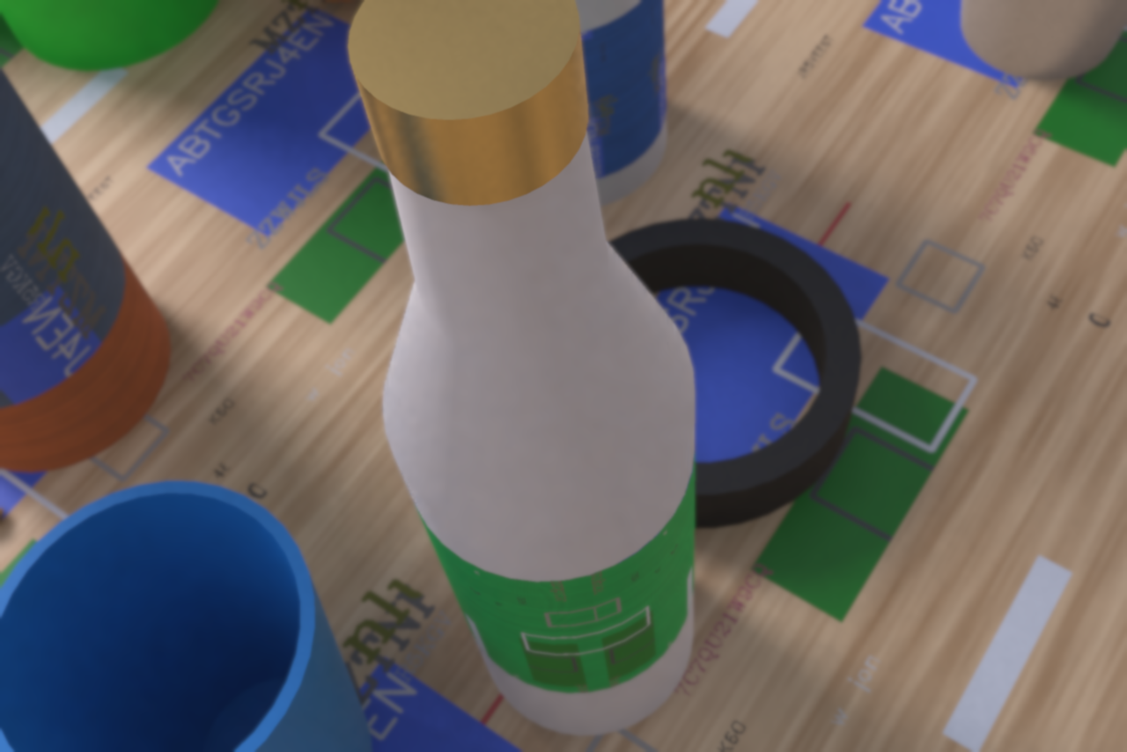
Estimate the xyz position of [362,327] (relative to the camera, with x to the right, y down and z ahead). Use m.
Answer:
(-0.067, -0.016, 0.421)

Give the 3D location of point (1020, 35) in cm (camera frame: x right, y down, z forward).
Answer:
(15.5, -11.6, 43.2)

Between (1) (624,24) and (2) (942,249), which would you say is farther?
(2) (942,249)

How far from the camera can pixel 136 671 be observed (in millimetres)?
315

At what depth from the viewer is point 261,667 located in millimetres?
351

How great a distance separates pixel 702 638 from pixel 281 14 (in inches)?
11.74

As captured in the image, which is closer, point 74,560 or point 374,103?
point 374,103

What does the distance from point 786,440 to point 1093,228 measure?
0.14 meters

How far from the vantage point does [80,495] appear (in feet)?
1.30

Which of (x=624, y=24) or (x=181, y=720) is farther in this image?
(x=624, y=24)

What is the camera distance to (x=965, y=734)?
33.8 centimetres

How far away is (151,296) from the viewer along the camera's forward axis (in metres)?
0.43

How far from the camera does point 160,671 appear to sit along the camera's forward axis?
1.063ft

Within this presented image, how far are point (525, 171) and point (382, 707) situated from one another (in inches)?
8.98

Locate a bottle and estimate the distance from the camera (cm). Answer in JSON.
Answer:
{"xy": [531, 364], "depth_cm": 20.3}

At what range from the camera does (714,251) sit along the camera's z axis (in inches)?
15.71

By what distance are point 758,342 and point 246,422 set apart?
165mm

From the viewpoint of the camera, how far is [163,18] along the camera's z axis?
48.3 cm
